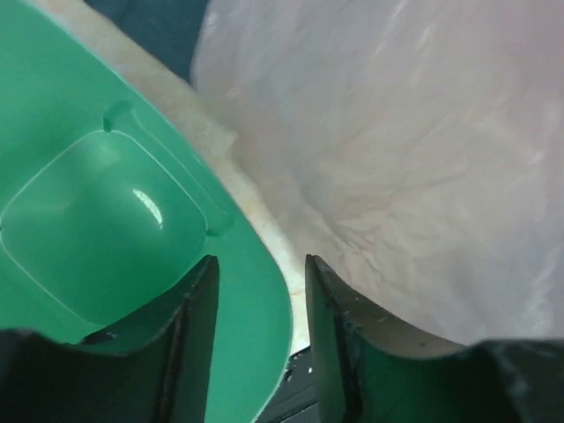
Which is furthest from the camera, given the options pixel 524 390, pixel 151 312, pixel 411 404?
pixel 151 312

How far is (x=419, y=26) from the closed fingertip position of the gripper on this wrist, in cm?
39.3

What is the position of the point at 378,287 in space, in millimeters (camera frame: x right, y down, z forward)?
(111, 89, 449)

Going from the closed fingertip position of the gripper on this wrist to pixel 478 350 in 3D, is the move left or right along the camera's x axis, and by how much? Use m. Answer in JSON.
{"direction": "right", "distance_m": 0.027}

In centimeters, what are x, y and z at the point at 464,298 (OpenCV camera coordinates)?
(21.9, 10.5, 46.8)

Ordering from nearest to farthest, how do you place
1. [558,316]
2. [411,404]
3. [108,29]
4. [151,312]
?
[411,404] → [151,312] → [108,29] → [558,316]

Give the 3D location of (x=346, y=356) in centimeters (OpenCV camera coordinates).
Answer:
(1.2, 2.8, 7.5)

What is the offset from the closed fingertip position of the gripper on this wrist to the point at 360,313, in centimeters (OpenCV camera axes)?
(2.6, 0.4, -6.1)

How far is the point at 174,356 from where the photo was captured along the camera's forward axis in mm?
71

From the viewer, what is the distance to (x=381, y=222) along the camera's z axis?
44.9 cm

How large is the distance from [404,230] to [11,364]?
0.456 metres

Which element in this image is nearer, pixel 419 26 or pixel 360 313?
pixel 360 313

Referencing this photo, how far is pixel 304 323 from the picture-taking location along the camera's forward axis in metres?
0.438

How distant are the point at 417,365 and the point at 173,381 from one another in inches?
1.82

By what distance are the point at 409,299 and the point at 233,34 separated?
0.351 metres

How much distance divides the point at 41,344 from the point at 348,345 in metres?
0.055

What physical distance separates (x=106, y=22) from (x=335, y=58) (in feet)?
0.771

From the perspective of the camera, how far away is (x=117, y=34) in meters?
0.361

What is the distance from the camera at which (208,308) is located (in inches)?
4.53

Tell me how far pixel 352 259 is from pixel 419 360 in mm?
407

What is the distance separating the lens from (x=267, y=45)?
394mm

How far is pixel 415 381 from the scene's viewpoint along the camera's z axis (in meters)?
0.048

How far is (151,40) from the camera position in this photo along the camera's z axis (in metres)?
0.366

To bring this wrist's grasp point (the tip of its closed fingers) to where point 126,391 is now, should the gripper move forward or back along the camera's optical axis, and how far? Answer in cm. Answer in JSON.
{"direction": "back", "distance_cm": 9.8}

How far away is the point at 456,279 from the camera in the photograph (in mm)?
466

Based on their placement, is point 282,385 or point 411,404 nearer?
point 411,404
